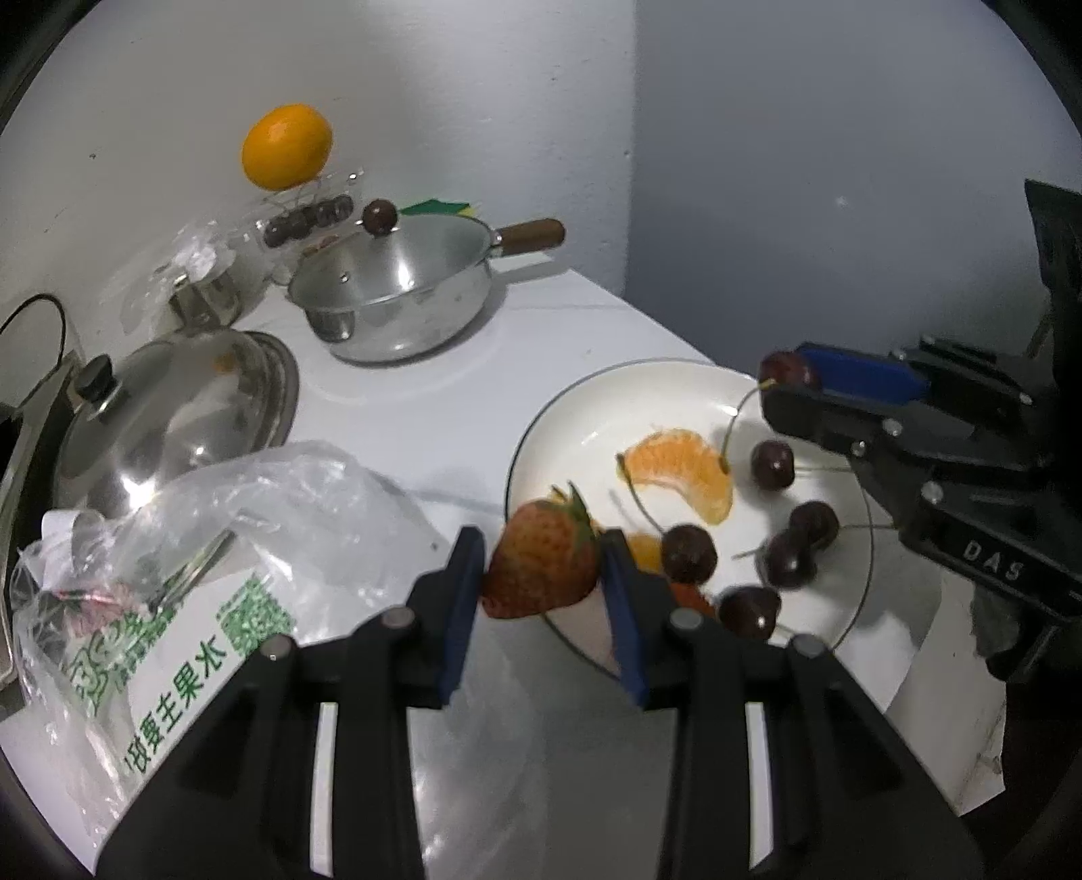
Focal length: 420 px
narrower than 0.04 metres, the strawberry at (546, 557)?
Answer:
Yes.
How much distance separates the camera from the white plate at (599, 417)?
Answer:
It's roughly 22.6 centimetres from the lens.
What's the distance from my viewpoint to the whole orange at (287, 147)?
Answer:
Maybe 25.0 centimetres.
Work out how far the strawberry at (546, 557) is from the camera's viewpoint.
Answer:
That's 10.1 centimetres.
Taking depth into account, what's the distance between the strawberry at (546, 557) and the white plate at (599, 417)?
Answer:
13.5 centimetres
